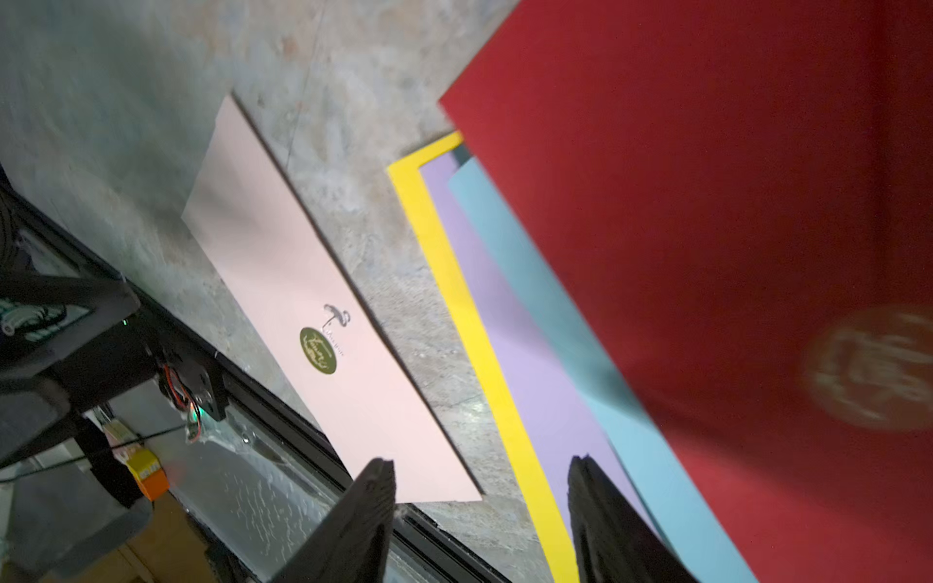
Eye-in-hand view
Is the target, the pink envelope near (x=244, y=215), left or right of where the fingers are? Left
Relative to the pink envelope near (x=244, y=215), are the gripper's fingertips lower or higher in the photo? Lower
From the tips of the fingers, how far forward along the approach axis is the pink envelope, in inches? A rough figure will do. 4 inches
